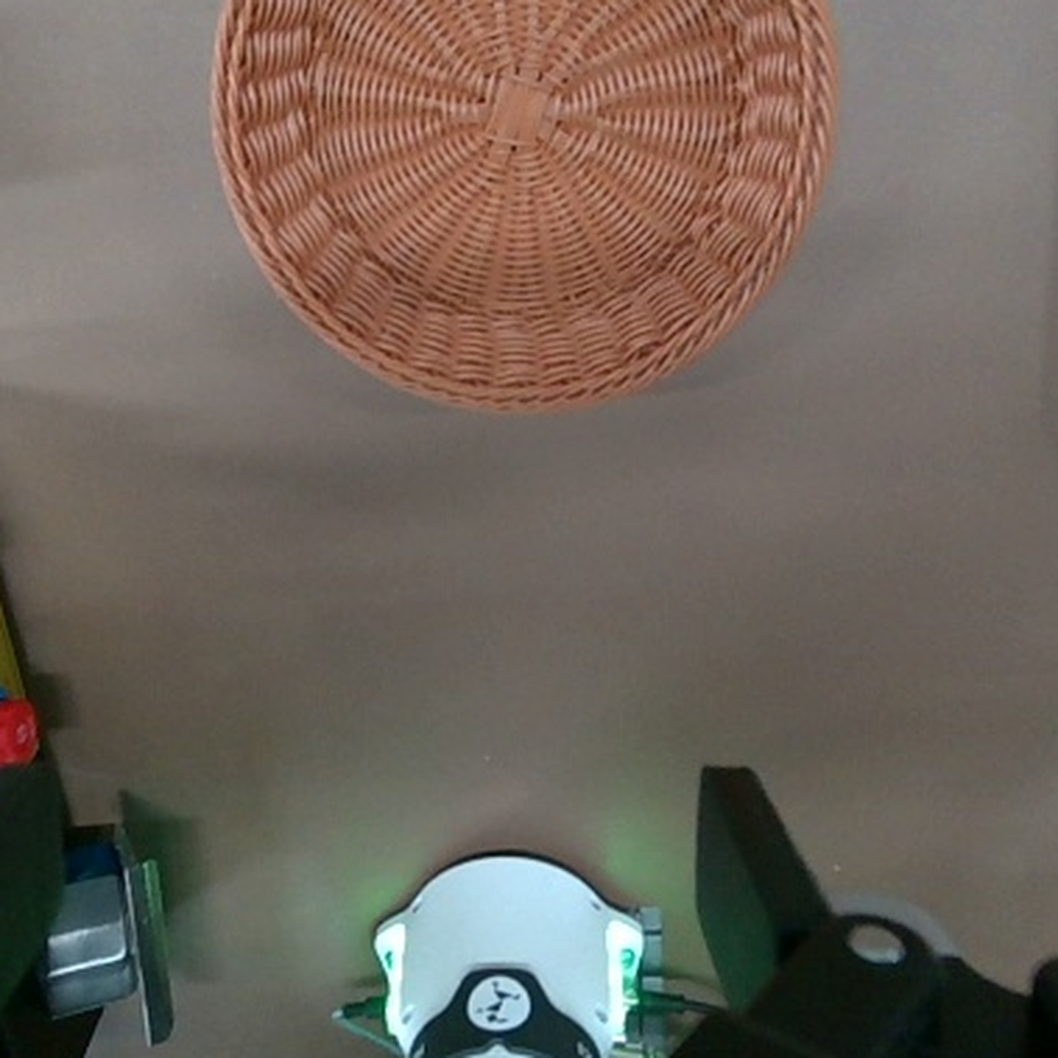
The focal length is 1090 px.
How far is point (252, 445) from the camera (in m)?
0.643
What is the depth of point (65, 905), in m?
0.714
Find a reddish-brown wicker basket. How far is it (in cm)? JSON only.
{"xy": [526, 73], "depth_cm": 54.1}
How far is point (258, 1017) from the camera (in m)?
0.820
